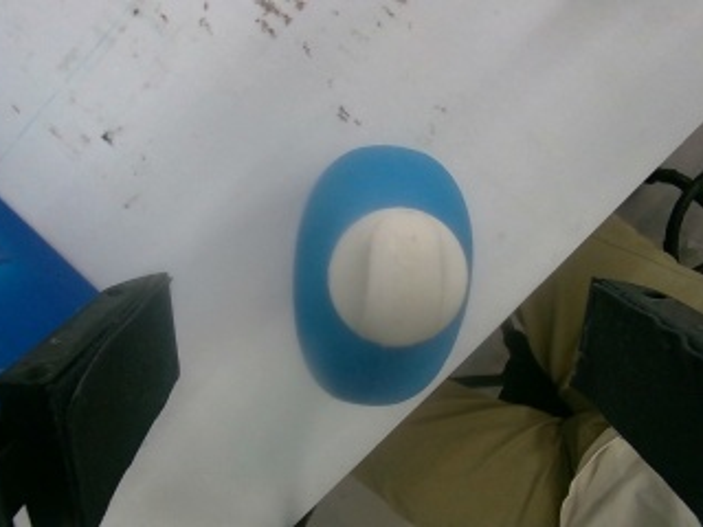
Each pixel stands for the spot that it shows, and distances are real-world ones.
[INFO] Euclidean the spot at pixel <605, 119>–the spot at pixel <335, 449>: 27 centimetres
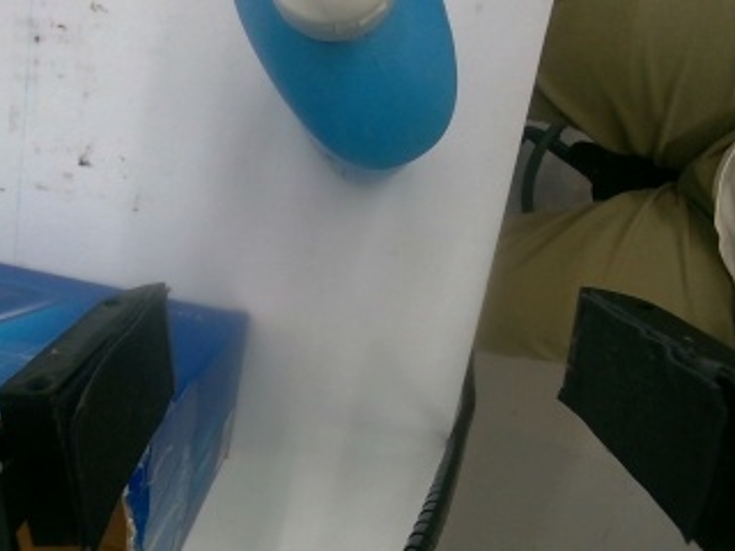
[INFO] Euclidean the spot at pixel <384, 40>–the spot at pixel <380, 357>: 22 centimetres
